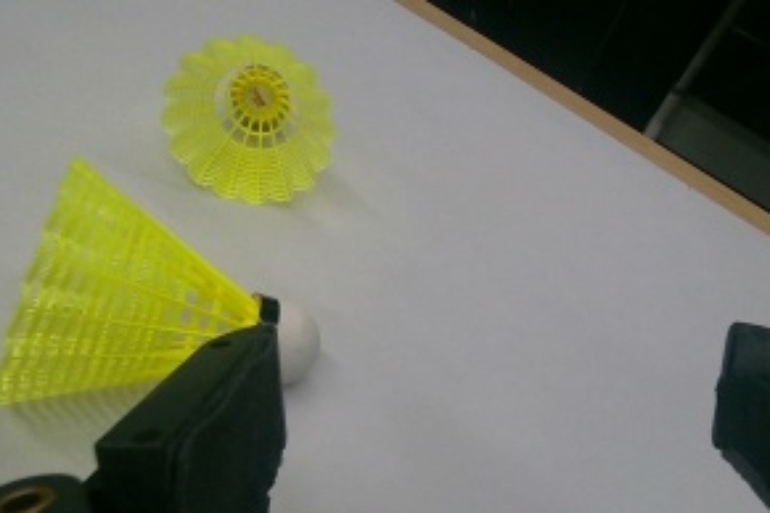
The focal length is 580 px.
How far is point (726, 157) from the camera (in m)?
1.61
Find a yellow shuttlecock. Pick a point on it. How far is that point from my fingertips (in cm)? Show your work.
Where the fingertips would meet: pixel (493, 361), depth ≈ 11.2 cm
Yellow shuttlecock: pixel (244, 117), depth ≈ 26.4 cm
Forward = object depth − fingertip depth = 26.4 − 11.2 = 15.2 cm
Right of the fingertips ≈ -10.2 cm
Down from the fingertips ≈ -10.1 cm
Straight-line distance = √(forward² + right² + down²) = √(15.2² + (-10.2)² + (-10.1)²) = 20.9 cm
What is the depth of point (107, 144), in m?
0.23
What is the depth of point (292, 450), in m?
0.17
